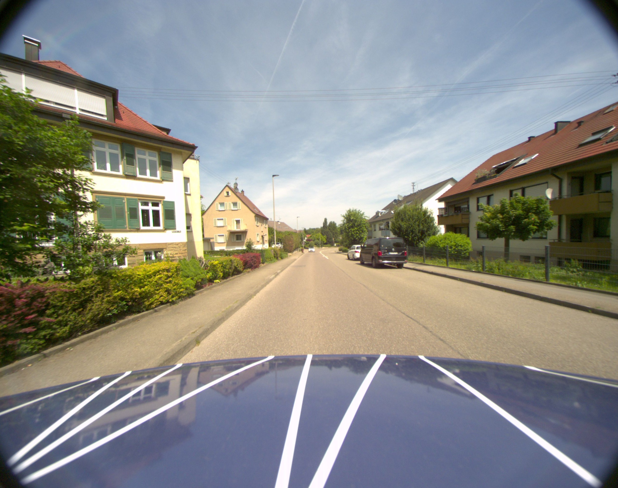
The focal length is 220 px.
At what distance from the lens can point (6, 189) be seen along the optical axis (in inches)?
117

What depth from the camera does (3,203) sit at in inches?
121

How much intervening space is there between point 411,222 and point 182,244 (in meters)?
19.6

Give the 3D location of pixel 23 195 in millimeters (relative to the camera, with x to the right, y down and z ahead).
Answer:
(-3582, -637, 2716)

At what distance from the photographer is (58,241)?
10.9ft

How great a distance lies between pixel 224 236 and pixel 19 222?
3544cm

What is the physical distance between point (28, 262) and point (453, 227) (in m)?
30.2

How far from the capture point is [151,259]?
13234mm

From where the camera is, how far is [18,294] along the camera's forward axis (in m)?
2.91

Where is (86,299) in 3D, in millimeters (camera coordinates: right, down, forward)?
(-3419, 816, 3312)

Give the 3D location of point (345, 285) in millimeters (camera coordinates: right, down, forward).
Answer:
(1403, 1558, 8753)

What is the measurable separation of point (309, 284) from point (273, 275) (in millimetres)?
2937

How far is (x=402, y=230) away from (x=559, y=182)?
10.6m

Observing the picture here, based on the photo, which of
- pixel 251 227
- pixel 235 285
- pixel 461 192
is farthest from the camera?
pixel 251 227

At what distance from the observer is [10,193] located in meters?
2.61

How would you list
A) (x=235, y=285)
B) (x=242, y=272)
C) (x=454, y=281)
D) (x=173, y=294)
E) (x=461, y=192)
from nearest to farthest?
(x=173, y=294) < (x=235, y=285) < (x=454, y=281) < (x=242, y=272) < (x=461, y=192)

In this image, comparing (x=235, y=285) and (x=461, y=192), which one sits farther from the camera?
(x=461, y=192)

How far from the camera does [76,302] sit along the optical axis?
3336 mm

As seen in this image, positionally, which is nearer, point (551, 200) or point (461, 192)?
point (551, 200)

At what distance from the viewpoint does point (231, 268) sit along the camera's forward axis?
9035 millimetres

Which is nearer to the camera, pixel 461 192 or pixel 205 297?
pixel 205 297

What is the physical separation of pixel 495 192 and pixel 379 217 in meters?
25.1

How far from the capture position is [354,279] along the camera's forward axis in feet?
32.8
